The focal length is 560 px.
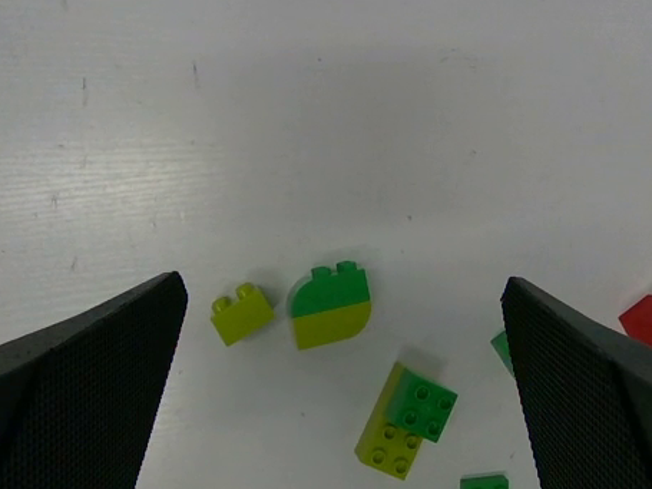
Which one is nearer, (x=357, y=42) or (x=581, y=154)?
(x=357, y=42)

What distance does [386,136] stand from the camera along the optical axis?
1.195 ft

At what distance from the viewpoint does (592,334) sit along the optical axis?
0.328 feet

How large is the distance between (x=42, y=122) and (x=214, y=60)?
105 millimetres

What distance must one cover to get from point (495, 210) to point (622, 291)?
0.117 metres

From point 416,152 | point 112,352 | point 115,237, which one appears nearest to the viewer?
point 112,352

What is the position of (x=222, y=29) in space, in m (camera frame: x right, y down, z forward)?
(-0.064, -0.134, 0.346)

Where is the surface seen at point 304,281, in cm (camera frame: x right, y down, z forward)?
(-1.2, 2.2, 34.1)

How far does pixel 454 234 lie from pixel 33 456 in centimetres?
31.5

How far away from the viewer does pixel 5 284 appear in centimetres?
33.0

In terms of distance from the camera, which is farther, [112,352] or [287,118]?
[287,118]

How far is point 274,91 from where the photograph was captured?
0.352 metres

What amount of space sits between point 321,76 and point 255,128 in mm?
54

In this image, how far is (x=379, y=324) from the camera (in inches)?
14.39

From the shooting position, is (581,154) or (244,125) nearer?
(244,125)

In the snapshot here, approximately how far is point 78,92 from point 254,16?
0.377 feet

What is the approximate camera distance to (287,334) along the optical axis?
0.356m

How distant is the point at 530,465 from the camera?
38.5 centimetres

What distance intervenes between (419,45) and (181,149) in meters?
0.170

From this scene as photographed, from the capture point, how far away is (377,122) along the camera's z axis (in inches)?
14.30

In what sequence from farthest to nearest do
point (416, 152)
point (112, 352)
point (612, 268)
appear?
point (612, 268), point (416, 152), point (112, 352)

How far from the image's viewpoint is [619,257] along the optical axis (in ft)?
1.292

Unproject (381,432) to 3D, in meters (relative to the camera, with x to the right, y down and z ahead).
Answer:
(0.034, 0.114, 0.345)
